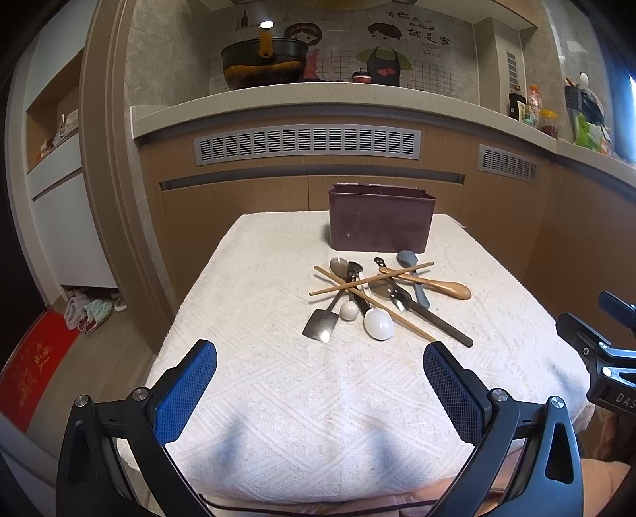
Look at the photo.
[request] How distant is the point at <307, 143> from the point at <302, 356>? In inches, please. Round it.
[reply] I'd say 20 inches.
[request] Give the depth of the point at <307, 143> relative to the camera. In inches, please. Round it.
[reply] Somewhere near 21 inches.
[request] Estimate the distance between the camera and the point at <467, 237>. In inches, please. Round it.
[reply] Roughly 19 inches from the viewpoint.
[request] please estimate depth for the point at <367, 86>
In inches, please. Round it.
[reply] The point at <367, 86> sits about 17 inches away.
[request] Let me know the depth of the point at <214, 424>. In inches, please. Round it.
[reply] The camera is 7 inches from the point at <214, 424>.
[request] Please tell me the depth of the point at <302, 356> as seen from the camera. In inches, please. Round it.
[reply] Roughly 9 inches.
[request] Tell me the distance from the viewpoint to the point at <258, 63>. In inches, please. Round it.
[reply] Roughly 21 inches.
